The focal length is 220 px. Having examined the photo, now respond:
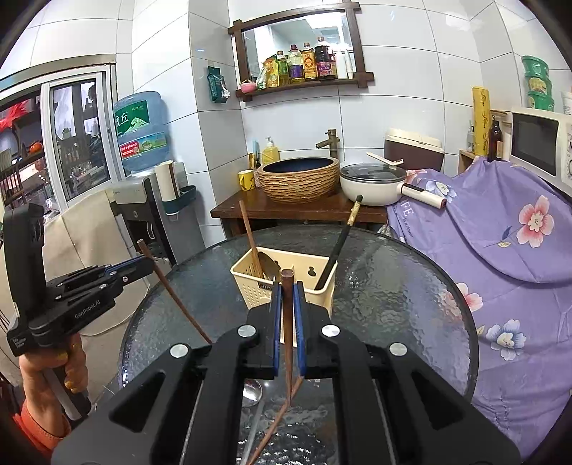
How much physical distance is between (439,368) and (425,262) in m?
0.30

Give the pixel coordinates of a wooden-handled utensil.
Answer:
[250,237]

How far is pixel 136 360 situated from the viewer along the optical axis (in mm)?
324

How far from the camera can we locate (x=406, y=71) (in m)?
0.81

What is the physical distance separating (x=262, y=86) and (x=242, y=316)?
3.708 ft

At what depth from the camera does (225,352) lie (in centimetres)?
6.4

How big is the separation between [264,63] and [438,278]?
1278 millimetres

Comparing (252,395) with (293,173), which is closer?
(252,395)

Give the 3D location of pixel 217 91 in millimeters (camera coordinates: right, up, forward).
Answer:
(-346, 704, 914)

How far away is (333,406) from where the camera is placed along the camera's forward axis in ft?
0.79

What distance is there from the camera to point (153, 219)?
0.89 metres

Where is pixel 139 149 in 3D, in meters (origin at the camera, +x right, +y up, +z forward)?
(-0.684, 0.381, 0.811)

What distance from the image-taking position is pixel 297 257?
1.106 feet

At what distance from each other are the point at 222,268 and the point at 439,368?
0.58m

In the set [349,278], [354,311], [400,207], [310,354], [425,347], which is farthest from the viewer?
[400,207]

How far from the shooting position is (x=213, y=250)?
69.5 cm

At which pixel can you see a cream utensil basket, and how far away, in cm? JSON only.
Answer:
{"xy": [250, 286], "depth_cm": 31.3}

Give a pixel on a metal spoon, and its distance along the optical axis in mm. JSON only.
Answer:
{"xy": [252, 390], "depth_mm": 265}

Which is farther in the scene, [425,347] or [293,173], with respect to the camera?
[293,173]

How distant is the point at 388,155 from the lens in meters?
0.91
